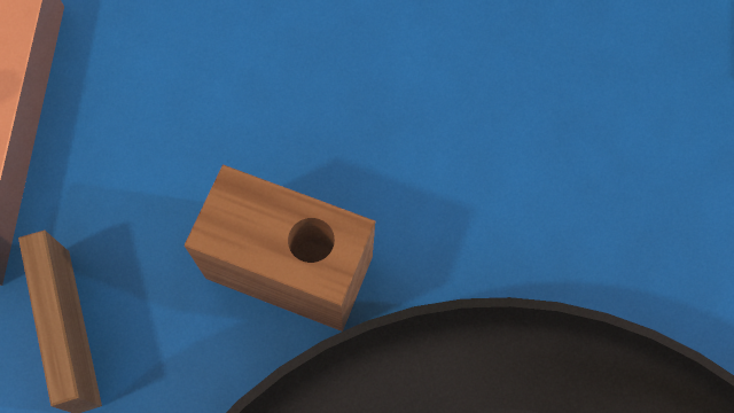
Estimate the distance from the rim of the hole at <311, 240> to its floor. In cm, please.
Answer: 2.8
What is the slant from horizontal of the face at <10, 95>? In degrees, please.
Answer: 0
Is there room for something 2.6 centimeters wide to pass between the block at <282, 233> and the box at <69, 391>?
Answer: yep
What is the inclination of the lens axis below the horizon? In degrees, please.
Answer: 71
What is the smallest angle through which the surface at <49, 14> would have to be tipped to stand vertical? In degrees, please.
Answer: 0
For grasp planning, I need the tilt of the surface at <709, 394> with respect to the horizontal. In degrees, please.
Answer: 52
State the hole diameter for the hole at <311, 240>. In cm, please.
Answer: 1.7
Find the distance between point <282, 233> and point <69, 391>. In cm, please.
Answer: 9.4
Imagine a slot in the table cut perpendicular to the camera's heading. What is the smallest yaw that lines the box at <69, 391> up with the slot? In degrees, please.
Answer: 72
